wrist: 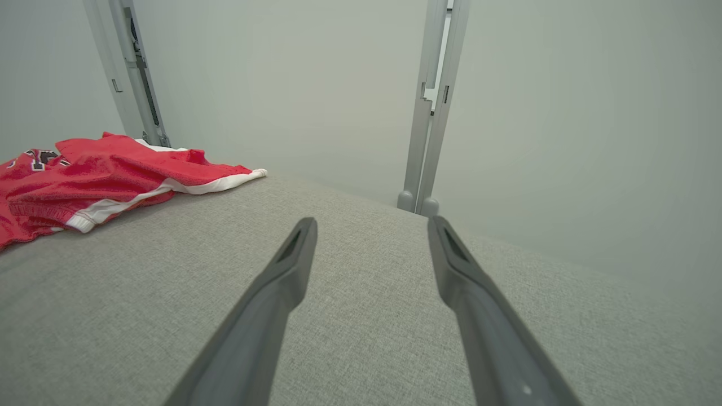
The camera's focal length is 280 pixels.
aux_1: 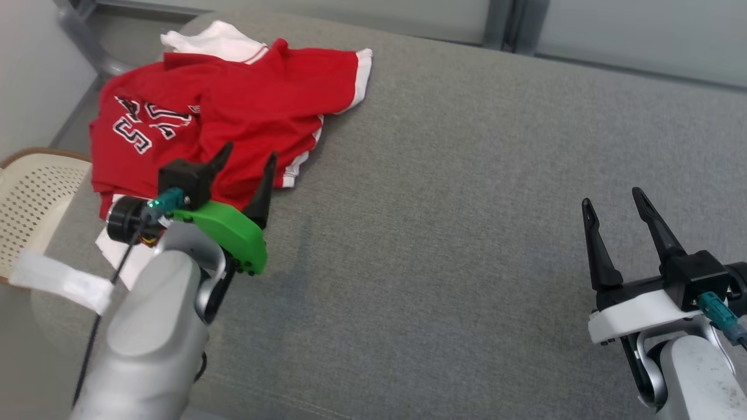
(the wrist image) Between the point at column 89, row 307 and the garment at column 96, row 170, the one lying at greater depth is the garment at column 96, row 170.
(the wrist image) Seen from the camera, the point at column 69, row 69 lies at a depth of twenty-seven inches.
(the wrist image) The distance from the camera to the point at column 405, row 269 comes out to eleven inches.
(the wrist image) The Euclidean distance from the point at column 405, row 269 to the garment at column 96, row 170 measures fourteen inches.
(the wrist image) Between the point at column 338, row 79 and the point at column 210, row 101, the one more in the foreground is the point at column 338, row 79.
